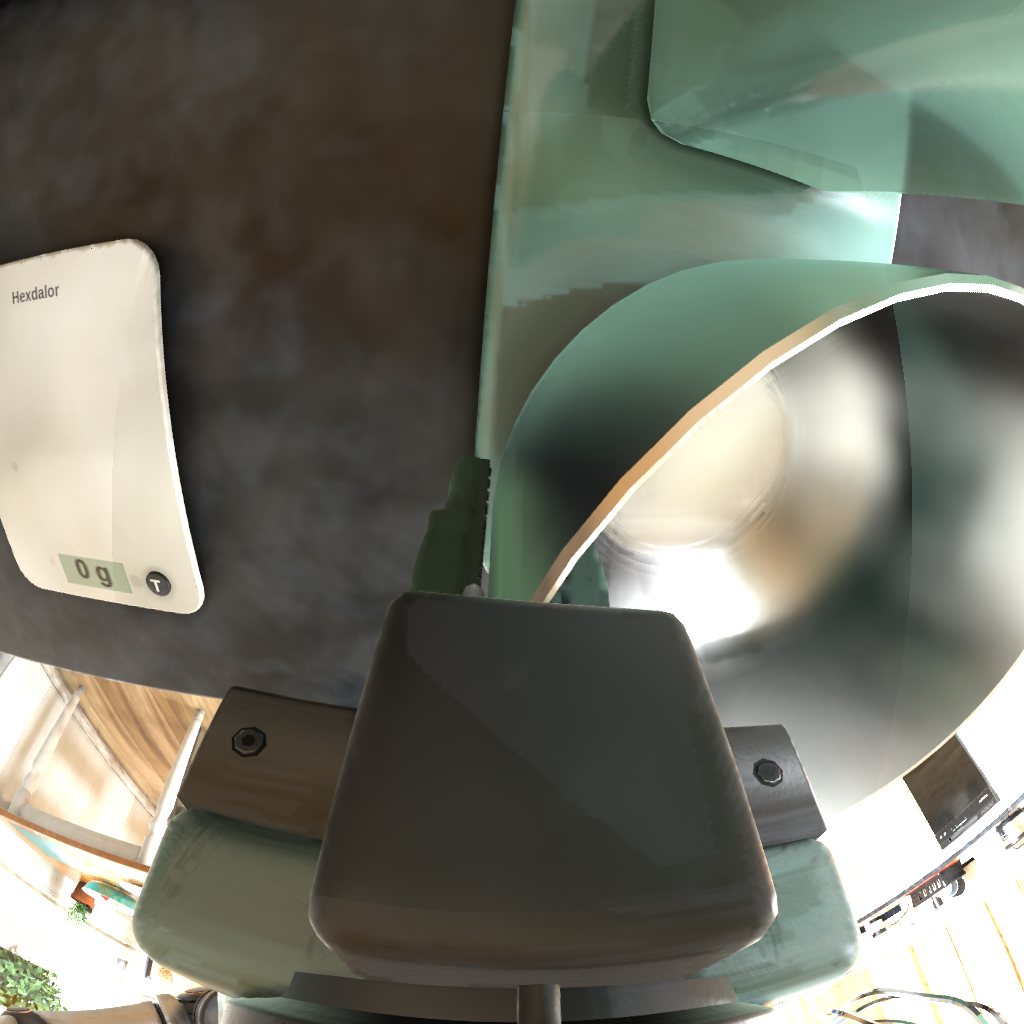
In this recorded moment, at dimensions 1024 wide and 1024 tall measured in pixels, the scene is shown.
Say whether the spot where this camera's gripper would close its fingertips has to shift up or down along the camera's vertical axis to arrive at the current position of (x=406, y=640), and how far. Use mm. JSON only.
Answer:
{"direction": "down", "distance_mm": 21}

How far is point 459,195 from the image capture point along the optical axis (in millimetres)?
191

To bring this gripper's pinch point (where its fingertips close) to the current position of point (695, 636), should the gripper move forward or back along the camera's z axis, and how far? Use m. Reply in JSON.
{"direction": "forward", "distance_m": 0.076}

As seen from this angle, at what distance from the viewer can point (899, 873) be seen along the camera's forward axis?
2.279 metres

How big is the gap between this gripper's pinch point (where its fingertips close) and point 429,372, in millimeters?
92

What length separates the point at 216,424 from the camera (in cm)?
23.2

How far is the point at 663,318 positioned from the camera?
0.327ft

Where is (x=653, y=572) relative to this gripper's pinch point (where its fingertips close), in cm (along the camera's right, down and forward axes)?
(7.3, 4.0, 8.2)

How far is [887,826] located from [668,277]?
4409mm

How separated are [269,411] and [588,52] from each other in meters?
0.218

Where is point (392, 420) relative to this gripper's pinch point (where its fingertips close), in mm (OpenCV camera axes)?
(-58, -35, 73)

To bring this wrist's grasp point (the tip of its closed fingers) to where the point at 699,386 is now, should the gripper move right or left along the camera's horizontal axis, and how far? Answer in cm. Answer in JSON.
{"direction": "right", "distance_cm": 2.7}

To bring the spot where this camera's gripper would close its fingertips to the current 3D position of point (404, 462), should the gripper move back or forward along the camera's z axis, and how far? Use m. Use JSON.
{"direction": "forward", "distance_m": 0.085}

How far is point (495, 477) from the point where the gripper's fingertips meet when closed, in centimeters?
6.1

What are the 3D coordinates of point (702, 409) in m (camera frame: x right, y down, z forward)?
(0.025, -0.014, 0.064)

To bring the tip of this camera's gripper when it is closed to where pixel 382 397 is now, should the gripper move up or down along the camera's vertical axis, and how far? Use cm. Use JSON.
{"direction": "up", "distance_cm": 4.6}

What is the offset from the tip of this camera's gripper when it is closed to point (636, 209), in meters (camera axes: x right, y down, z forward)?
(0.050, -0.111, 0.005)

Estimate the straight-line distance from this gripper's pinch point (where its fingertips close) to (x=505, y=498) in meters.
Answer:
0.038

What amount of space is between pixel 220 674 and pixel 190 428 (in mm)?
193

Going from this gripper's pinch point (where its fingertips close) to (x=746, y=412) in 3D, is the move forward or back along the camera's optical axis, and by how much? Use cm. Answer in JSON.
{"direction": "forward", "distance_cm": 5.0}
